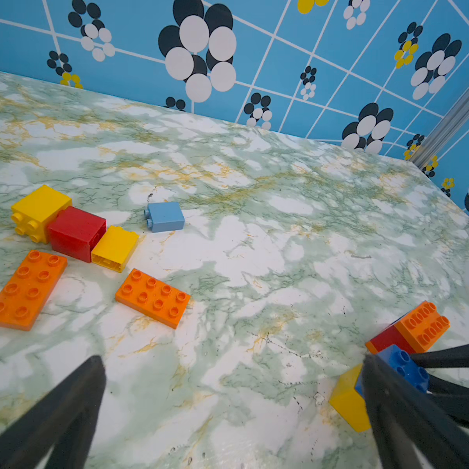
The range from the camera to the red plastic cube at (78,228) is 25.4 cm.
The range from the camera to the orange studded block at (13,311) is 20.9 cm.
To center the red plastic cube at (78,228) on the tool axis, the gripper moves 14.4 cm to the left and 3.3 cm down.
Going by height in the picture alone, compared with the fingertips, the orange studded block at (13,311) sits higher.
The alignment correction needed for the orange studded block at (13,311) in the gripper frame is 17.1 cm to the left and 6.7 cm down.
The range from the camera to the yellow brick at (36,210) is 25.1 cm.
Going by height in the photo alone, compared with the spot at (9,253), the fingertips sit lower.
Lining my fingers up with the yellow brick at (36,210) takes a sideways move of 18.3 cm to the left.
